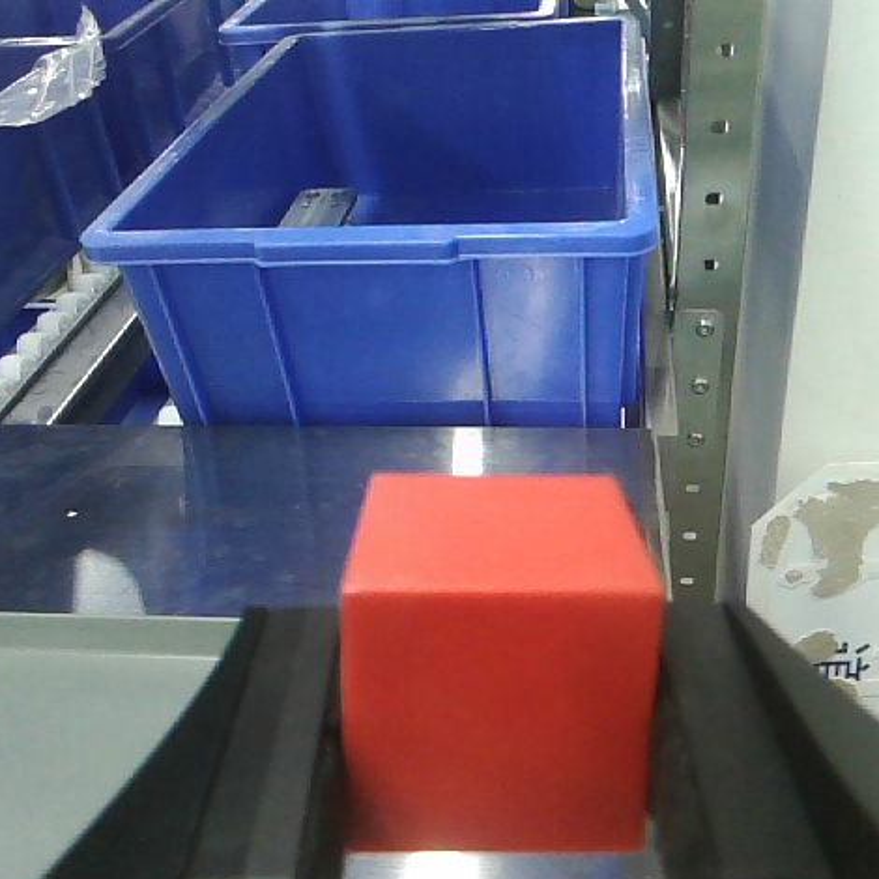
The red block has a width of 3.2 centimeters.
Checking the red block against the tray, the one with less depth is the red block.
